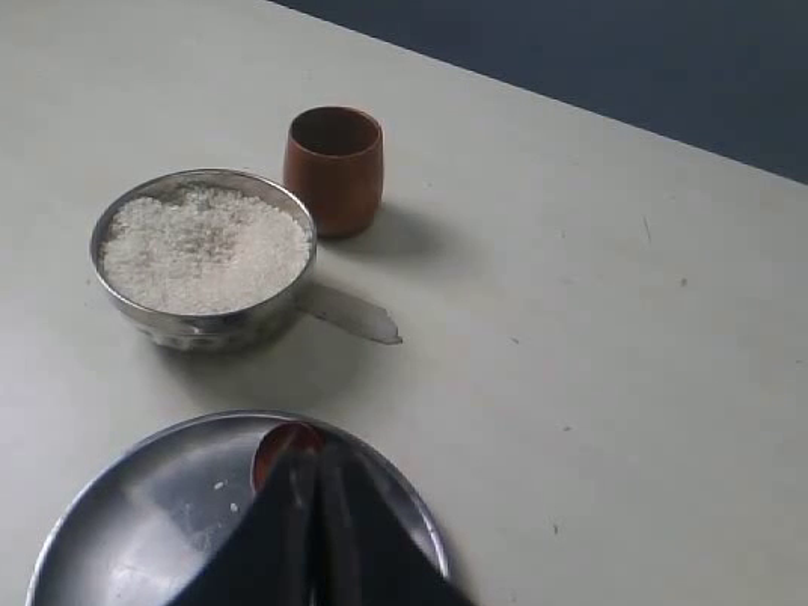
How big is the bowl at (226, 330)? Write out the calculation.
True size ~ 13.3 cm
Edges: (92, 260), (314, 260)
Size in the image = 314 - 92 = 222 px
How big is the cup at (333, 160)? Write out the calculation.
True size ~ 9.4 cm
Edges: (333, 107), (333, 235)
Size in the image = 235 - 107 = 128 px
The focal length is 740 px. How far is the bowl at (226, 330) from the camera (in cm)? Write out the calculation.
Depth = focal length * true size / size in the image = 740 * 13.3 / 222 = 44.3 cm
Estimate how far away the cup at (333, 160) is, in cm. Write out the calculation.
Depth = focal length * true size / size in the image = 740 * 9.4 / 128 = 54.3 cm
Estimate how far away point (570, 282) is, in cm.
53.1
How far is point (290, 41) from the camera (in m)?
0.769
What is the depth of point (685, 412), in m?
0.454
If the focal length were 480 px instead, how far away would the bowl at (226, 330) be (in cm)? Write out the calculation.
Depth = focal length * true size / size in the image = 480 * 13.3 / 222 = 28.8 cm
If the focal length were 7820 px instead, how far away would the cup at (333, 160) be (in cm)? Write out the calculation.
Depth = focal length * true size / size in the image = 7820 * 9.4 / 128 = 574.3 cm
